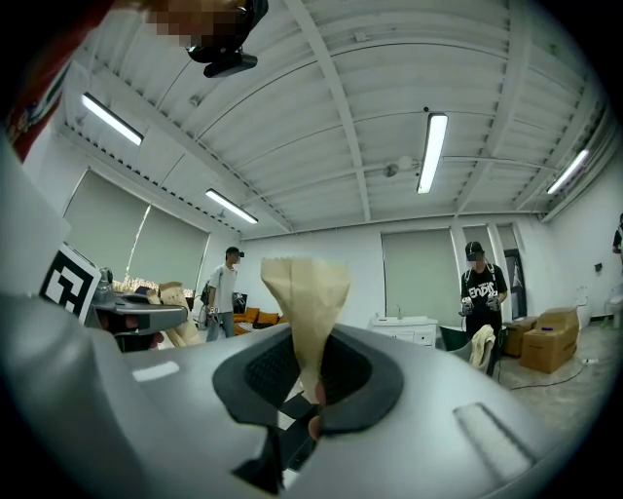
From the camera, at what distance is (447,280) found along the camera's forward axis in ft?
7.036

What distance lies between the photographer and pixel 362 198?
218.4 centimetres

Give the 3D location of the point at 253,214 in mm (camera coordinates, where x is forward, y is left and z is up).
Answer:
(3194, 1344, 858)

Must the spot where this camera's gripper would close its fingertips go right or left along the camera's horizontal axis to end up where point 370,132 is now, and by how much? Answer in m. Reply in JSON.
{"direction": "right", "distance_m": 0.651}

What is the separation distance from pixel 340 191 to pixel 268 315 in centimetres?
291.0

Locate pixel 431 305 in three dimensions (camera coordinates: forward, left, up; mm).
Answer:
(2149, -2158, -961)

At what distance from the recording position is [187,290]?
2.898 meters

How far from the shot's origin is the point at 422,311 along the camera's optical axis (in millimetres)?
2185

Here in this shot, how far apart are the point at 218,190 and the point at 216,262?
2.053m

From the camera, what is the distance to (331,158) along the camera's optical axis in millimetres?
1727

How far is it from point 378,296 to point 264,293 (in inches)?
101.45

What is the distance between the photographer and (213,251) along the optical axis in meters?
3.526

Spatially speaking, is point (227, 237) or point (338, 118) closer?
point (338, 118)

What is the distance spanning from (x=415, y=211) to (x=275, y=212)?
9.222 ft

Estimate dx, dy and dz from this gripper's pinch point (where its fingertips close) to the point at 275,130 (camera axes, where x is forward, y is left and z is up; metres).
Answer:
(1.256, 0.403, 1.436)

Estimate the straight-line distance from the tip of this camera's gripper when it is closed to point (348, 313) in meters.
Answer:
2.800

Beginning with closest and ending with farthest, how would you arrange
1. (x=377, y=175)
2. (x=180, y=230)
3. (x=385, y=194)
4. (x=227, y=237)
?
(x=377, y=175) → (x=385, y=194) → (x=180, y=230) → (x=227, y=237)

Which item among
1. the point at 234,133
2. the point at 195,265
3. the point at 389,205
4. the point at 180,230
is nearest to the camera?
the point at 234,133

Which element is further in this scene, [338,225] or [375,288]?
[338,225]

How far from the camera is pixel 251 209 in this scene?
2.974 metres

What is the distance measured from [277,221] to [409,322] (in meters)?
3.006

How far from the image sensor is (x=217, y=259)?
361.0cm

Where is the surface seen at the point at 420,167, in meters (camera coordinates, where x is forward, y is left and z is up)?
(1.603, -1.491, 1.178)

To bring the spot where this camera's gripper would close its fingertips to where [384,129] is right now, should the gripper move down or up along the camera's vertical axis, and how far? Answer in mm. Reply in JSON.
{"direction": "up", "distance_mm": 1401}

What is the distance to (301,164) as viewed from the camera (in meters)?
1.845

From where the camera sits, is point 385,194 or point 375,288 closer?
point 385,194

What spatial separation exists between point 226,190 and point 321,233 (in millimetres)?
2164
